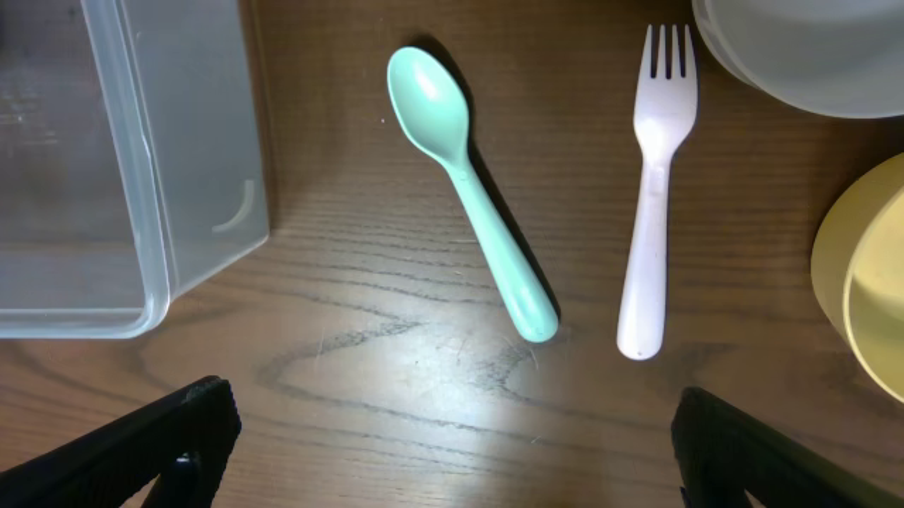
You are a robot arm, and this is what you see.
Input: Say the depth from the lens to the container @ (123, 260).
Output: It's 10.9 in away.
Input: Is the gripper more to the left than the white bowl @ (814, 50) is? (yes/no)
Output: yes
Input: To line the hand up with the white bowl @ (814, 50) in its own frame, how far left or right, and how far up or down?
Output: Shift 6.0 in right and 2.7 in up.
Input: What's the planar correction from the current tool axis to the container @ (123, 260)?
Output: Go 7.8 in left and 1.9 in down.
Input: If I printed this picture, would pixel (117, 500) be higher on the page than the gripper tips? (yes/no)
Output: No.
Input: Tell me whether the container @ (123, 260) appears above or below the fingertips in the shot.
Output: The container @ (123, 260) appears above the fingertips in the shot.
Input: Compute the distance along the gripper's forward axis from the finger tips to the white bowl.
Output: 5.5 in ahead.
